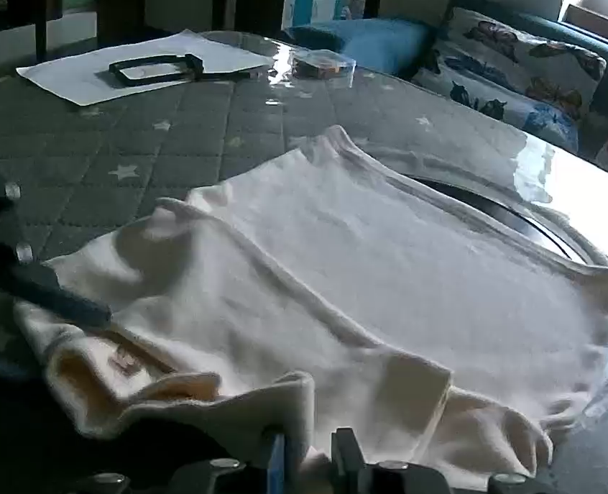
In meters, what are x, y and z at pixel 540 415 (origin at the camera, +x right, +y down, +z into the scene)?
(0.119, 0.081, 0.238)

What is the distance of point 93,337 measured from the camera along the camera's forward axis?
0.221 meters

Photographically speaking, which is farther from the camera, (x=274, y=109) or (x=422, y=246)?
(x=274, y=109)

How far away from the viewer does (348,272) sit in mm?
327

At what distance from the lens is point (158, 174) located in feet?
1.332

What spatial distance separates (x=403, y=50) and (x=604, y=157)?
2.542ft

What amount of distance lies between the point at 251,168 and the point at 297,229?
72mm

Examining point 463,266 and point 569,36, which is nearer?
point 463,266

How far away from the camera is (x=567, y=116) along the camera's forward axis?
5.353 ft

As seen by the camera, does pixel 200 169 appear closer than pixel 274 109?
Yes

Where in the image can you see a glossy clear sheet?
(190, 137)

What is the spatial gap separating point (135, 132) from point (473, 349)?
0.353 meters

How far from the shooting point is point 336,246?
35.1cm

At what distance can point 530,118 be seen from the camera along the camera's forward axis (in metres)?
1.586

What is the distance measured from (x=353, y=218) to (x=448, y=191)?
4.42 inches

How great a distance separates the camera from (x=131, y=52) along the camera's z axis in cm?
69.6

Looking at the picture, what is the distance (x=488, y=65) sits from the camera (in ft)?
5.665

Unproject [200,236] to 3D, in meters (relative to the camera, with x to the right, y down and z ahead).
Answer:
(-0.056, -0.006, 0.287)
